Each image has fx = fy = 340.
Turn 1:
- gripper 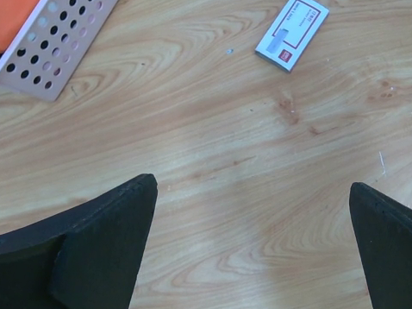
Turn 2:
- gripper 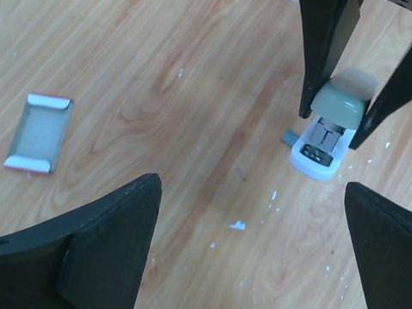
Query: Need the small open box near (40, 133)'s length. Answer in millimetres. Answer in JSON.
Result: {"value_mm": 70}
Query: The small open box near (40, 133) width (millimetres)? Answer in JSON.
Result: {"value_mm": 43}
